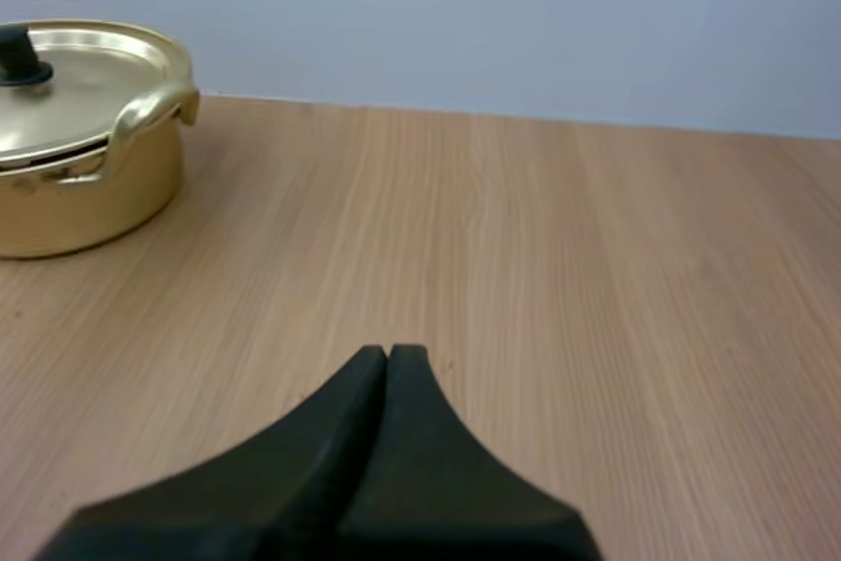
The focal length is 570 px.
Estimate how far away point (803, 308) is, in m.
0.30
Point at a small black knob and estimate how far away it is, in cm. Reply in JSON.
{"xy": [8, 44], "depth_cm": 28.4}
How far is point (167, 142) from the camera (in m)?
0.32
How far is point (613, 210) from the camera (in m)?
0.36
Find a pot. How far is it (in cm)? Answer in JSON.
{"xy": [87, 98], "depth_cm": 28.4}
